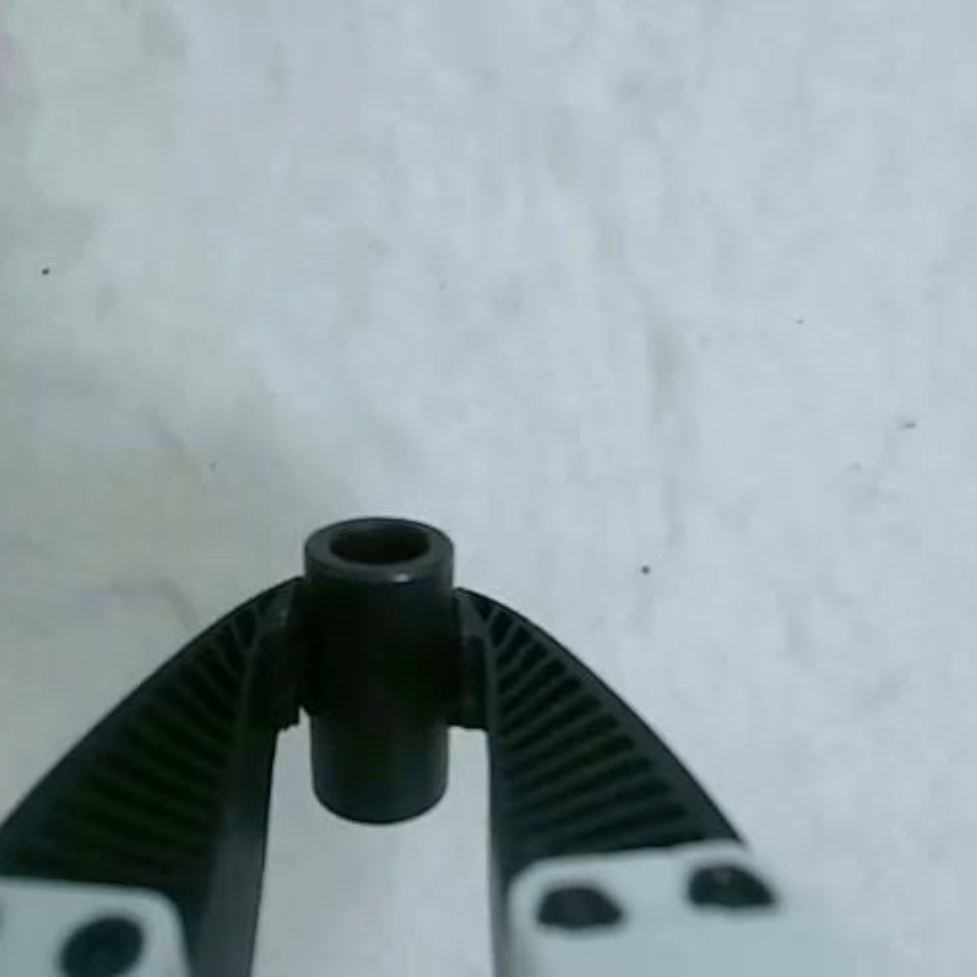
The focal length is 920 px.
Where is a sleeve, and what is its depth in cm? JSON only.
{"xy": [379, 672], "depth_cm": 11.6}
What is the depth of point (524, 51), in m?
0.14
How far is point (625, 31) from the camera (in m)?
0.14
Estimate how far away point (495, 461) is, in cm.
14.8
